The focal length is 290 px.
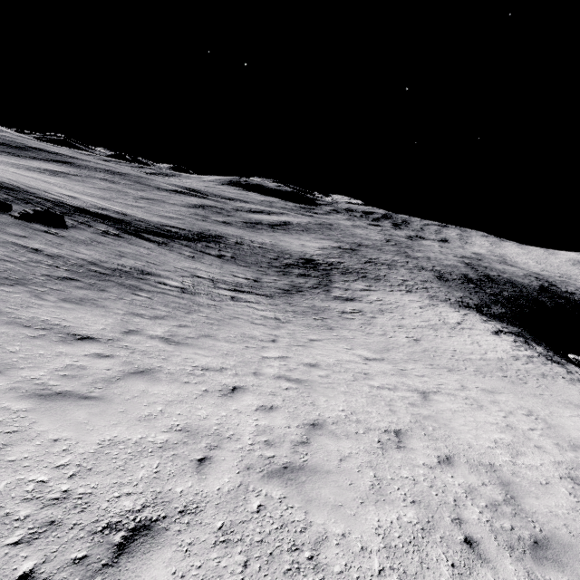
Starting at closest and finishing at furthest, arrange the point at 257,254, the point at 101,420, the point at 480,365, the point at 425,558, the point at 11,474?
the point at 11,474
the point at 425,558
the point at 101,420
the point at 480,365
the point at 257,254

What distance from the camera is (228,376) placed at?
7.89 m

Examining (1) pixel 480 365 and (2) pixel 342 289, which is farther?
(2) pixel 342 289

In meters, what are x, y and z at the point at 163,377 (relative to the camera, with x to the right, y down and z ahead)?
(-2.94, 2.04, 6.75)

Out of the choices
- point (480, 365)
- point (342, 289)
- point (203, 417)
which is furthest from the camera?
point (342, 289)

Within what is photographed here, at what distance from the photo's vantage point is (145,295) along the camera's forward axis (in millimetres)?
13320

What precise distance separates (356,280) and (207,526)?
34135 millimetres

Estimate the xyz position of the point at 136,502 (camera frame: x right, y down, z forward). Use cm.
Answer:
(-185, 255, 349)

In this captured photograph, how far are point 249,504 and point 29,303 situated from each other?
28.2 ft

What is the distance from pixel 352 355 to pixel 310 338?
244 centimetres

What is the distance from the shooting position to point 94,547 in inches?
113

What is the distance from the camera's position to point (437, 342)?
19766 mm

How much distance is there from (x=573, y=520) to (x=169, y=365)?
8907mm

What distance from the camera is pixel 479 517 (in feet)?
16.0

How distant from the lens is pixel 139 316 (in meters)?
10.6

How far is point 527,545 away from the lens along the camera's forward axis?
14.8ft

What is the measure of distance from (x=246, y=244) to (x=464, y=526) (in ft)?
123

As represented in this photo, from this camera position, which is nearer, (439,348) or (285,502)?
(285,502)

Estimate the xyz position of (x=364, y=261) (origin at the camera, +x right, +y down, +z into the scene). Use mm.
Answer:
(12649, -4830, 49062)

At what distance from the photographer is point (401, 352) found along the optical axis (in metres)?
16.2

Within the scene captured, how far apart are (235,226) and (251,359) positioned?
153 feet

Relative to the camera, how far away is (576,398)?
13.3 meters

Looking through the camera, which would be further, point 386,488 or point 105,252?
point 105,252
